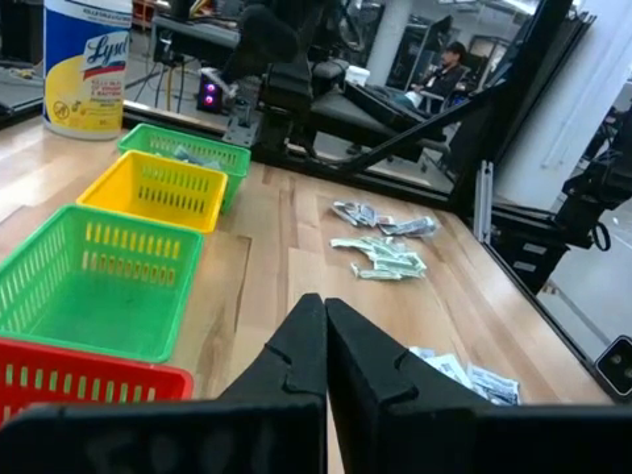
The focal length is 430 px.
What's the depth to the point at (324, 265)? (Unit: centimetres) Estimated at 52.1 centimetres.
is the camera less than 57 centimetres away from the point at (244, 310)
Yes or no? yes
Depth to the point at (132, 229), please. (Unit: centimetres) Somewhere near 35.9 centimetres.
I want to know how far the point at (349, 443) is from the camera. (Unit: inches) Depth: 3.1 inches.
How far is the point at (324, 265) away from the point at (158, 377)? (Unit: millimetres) Estimated: 317 millimetres.
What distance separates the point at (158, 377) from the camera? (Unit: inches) About 8.7 inches.
